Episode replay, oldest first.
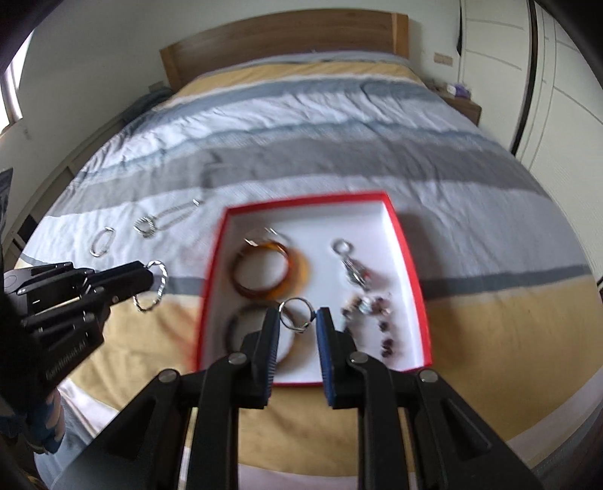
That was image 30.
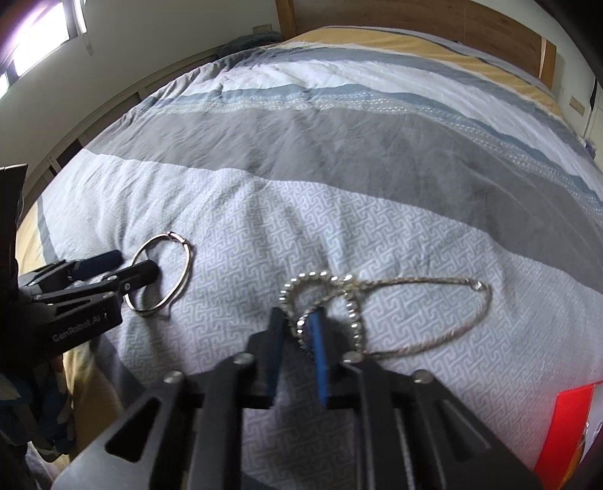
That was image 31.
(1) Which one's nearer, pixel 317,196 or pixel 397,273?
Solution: pixel 397,273
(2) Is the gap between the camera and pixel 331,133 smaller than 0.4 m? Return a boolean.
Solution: true
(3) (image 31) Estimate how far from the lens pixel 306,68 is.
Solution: ~0.414 m
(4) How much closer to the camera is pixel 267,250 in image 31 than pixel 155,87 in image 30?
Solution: 1.199 m
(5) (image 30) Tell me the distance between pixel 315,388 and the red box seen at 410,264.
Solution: ~0.144 m
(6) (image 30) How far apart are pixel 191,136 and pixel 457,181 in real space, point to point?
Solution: ~0.680 m
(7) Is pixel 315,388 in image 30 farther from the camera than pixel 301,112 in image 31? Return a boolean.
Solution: false
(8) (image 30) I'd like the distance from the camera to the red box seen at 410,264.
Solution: ~0.204 m
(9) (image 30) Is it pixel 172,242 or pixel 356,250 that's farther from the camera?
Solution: pixel 172,242
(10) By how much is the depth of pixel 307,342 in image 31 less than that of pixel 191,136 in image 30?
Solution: 0.467 m
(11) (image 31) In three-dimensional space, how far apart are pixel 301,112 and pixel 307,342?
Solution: ~0.264 m
